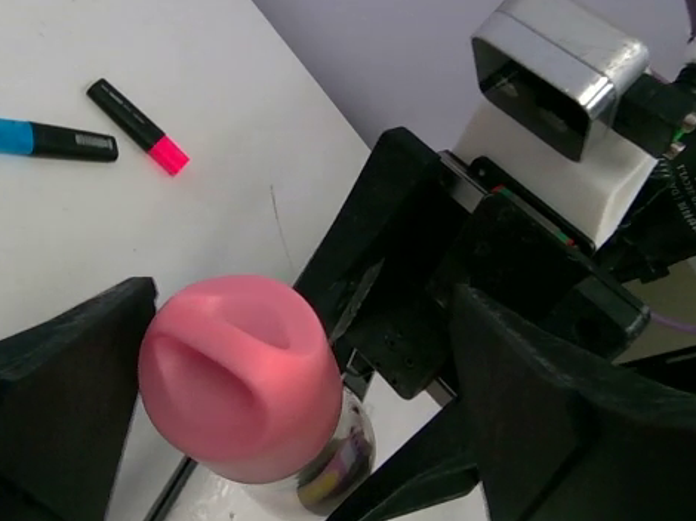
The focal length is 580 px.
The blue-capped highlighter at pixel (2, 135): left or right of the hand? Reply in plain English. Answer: Left, judging by the image.
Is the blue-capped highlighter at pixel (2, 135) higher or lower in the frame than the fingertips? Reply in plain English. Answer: In the frame, the blue-capped highlighter at pixel (2, 135) appears higher than the fingertips.
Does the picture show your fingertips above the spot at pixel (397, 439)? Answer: Yes.
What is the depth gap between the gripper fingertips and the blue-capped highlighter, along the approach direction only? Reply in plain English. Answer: I'd say 23.7cm.
